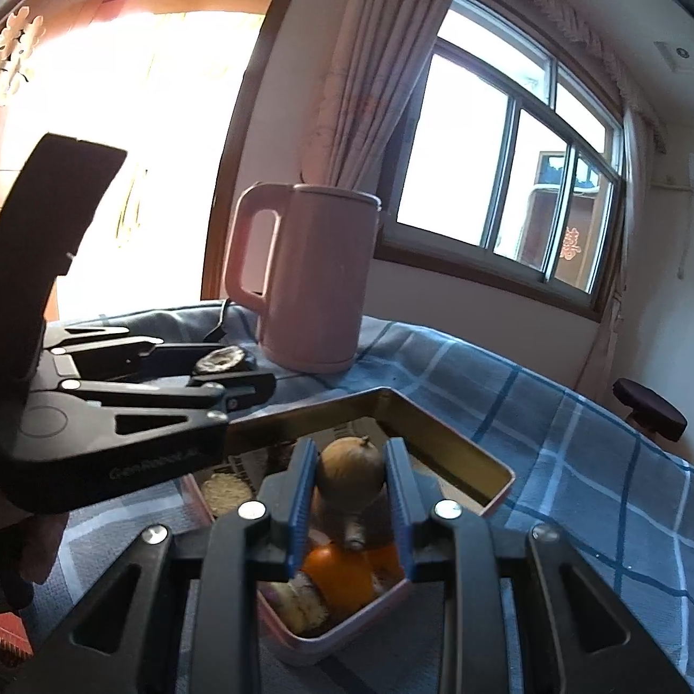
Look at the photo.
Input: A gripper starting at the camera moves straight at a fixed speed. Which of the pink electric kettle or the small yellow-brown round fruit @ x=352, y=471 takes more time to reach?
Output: the pink electric kettle
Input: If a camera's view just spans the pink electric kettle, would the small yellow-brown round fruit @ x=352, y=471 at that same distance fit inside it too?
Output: yes
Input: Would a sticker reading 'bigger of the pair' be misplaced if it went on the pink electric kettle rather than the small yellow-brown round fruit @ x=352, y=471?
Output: no
